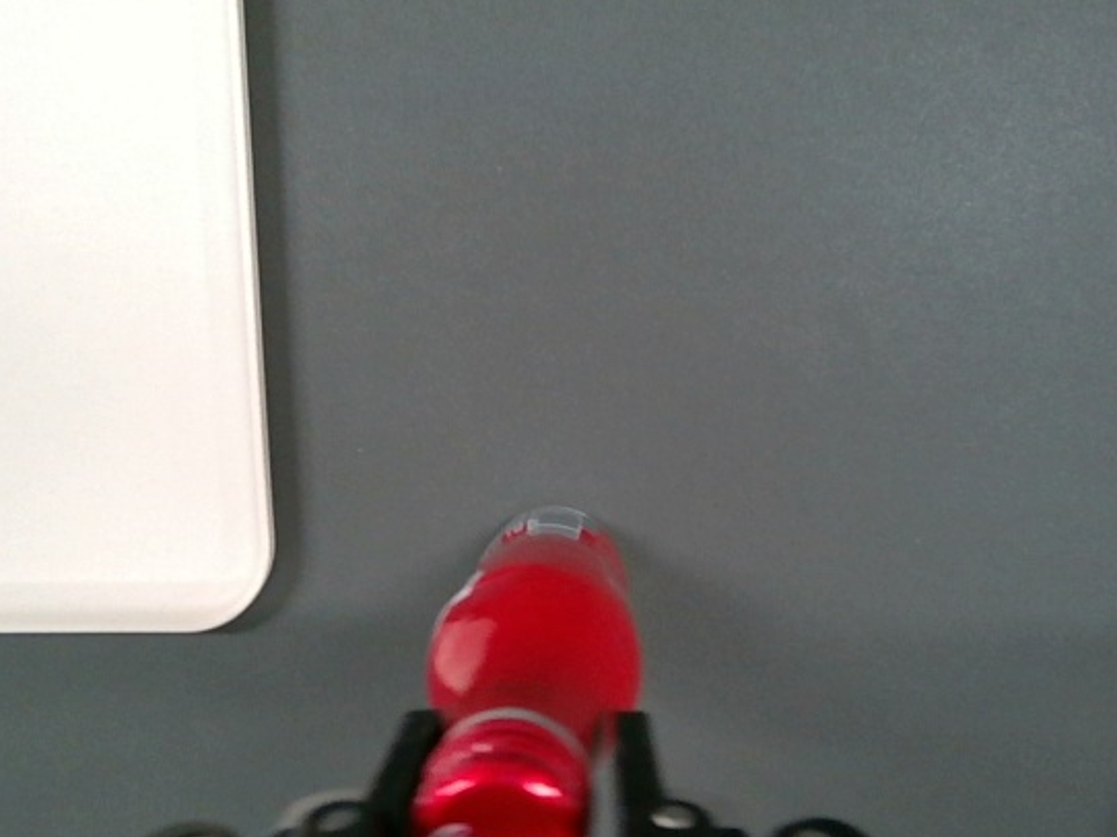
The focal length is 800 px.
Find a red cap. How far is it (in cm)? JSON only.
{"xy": [501, 800], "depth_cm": 11.6}
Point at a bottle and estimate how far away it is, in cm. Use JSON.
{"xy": [532, 664], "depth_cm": 15.3}
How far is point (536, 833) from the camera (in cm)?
11.6
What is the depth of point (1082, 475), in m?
0.285
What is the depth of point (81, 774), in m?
0.312
